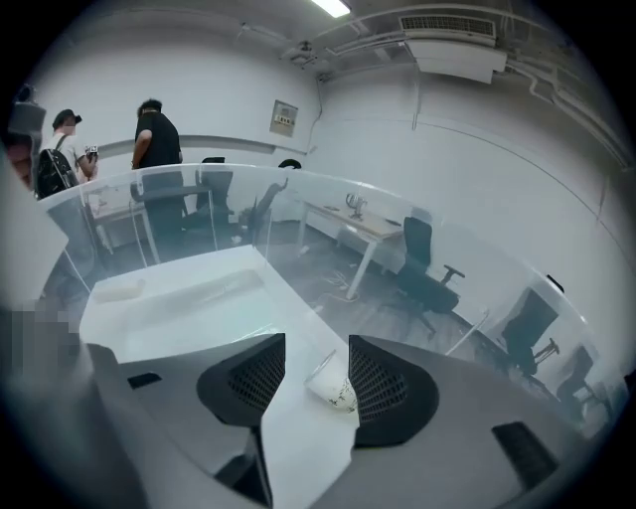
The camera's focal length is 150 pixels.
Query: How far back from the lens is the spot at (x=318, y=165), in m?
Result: Around 2.504 meters.
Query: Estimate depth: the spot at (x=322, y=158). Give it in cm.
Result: Around 240.8 centimeters.
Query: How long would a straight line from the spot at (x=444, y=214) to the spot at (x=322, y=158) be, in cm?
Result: Around 214.2 centimeters.
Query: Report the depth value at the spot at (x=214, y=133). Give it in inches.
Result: Around 57.3 inches.
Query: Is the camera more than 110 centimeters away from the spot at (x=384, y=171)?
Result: Yes.
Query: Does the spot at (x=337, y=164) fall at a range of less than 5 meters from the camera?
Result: Yes.
